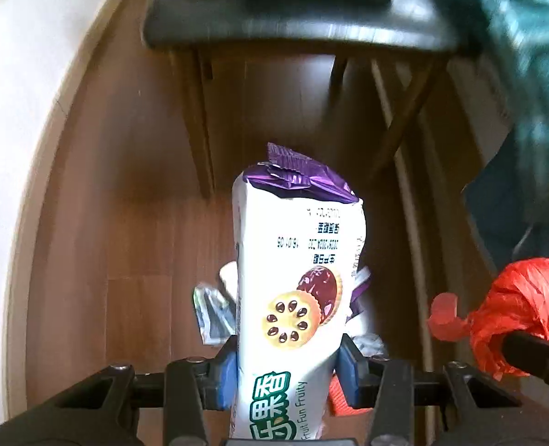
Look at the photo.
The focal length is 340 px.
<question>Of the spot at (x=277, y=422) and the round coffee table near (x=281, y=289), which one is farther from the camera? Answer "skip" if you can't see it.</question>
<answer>skip</answer>
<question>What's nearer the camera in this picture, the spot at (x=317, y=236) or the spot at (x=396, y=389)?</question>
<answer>The spot at (x=396, y=389).</answer>
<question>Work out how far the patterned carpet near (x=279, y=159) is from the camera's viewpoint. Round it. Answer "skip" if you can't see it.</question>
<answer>skip</answer>
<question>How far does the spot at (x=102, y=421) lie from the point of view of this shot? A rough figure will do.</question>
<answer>59 mm.</answer>
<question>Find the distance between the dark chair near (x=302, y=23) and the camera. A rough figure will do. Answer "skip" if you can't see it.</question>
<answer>324 mm.</answer>
